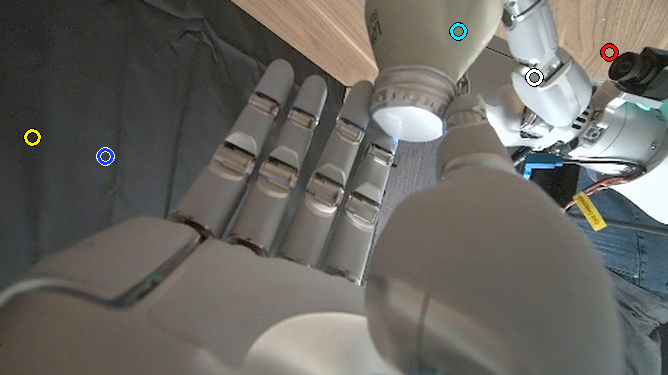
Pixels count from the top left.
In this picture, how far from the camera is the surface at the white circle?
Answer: It's roughly 18.6 cm from the lens.
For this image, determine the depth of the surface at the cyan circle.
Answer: About 11.2 cm from the camera.
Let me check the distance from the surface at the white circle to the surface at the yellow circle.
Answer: Roughly 55.3 cm.
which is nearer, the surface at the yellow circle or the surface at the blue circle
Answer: That would be the surface at the yellow circle.
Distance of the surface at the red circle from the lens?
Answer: That's 44.3 cm.
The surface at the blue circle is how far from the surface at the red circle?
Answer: Around 77.5 cm.
